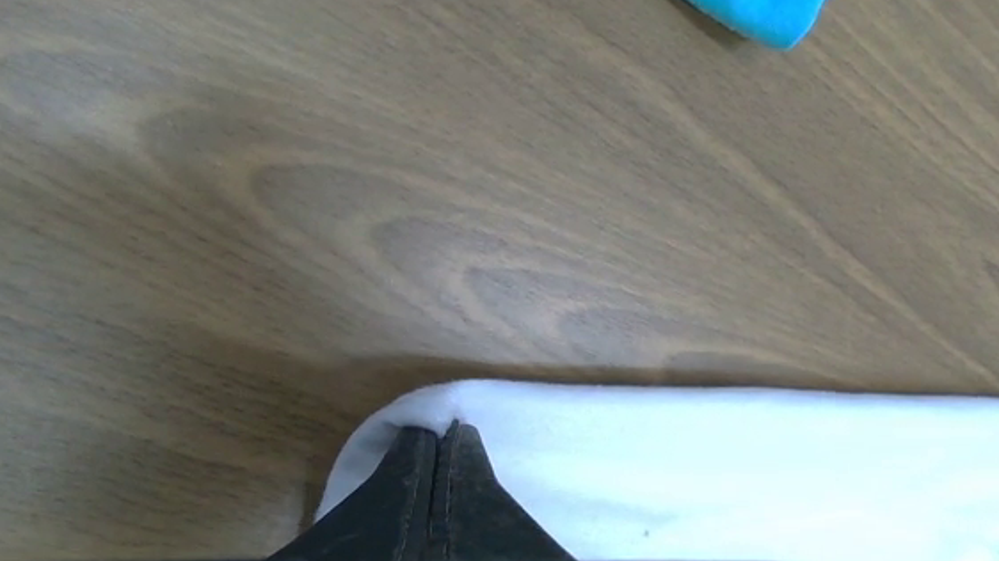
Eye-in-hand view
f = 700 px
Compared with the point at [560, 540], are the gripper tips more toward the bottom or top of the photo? top
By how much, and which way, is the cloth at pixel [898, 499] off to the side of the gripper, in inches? 5 in right
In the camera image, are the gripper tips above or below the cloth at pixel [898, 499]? above
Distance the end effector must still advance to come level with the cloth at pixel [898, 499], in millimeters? 19 mm
